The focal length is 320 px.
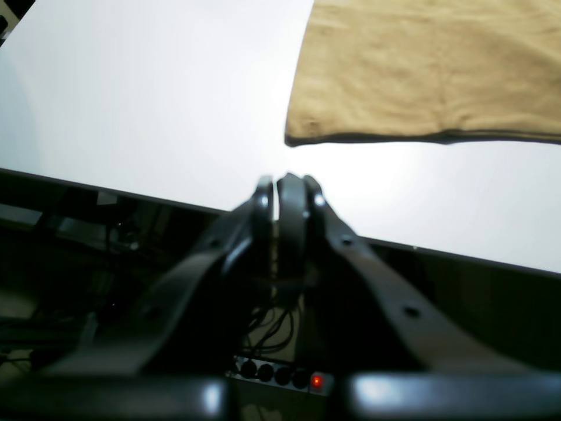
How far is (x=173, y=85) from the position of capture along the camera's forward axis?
0.247m

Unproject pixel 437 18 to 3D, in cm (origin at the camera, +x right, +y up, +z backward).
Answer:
(12.5, 15.3, -25.1)

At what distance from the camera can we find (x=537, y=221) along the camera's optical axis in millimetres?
186

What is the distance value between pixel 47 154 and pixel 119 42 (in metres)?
0.115

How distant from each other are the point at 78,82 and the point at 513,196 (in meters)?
0.326

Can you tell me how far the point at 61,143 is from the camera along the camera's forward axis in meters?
0.232

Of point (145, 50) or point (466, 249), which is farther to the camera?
point (145, 50)

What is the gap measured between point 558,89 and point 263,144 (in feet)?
0.687

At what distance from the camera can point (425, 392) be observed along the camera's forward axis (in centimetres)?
3.7

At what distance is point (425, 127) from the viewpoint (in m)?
0.211

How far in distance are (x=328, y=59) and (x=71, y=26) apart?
23.3 centimetres

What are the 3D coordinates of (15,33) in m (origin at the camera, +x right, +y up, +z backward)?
(-0.239, 0.160, -0.287)

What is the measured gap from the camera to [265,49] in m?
0.255

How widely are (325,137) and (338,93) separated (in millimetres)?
39

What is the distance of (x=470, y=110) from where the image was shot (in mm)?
214

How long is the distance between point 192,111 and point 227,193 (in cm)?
7.4

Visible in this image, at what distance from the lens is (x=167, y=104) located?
239 millimetres

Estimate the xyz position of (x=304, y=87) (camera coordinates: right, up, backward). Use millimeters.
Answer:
(18, 89, -231)

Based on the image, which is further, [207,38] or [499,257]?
[207,38]

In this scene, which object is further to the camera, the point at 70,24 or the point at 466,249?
the point at 70,24

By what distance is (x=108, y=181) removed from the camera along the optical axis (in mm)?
216
